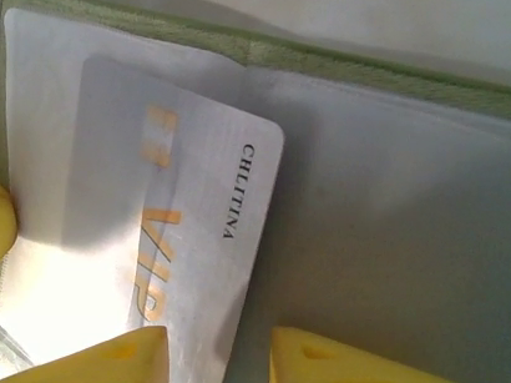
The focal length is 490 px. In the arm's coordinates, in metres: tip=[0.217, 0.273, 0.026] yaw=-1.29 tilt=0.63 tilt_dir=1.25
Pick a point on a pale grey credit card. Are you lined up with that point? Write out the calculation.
Pale grey credit card: pixel (171, 167)
Where the gripper would land, going straight down: (247, 329)
Error right in the picture ≈ -0.021 m
Error up in the picture ≈ 0.033 m
Picture right, in the arm's axes = (cos(yaw), sin(yaw)) = (cos(-1.29), sin(-1.29)) = (0.277, -0.961)
Picture up, in the arm's axes = (-sin(yaw), cos(yaw)) = (0.961, 0.277)
Move = error right × picture right + error up × picture up = -0.021 × (0.277, -0.961) + 0.033 × (0.961, 0.277) = (0.026, 0.029) m
Goal = tip + move = (0.217, 0.273) + (0.026, 0.029) = (0.243, 0.302) m
Length of the move = √(0.026² + 0.029²) = 0.039 m
Lined up (within 0.02 m)? 0.039 ≥ 0.02, so no
